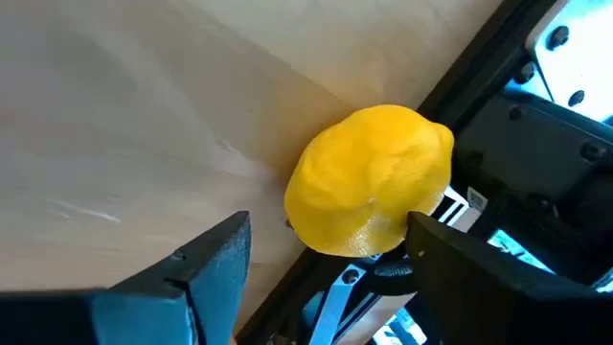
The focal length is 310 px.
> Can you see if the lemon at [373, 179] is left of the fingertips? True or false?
false
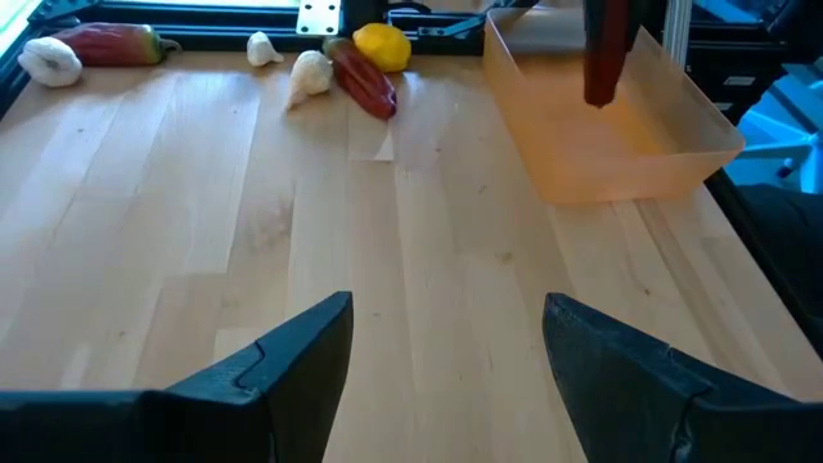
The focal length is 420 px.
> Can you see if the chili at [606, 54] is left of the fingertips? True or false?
false
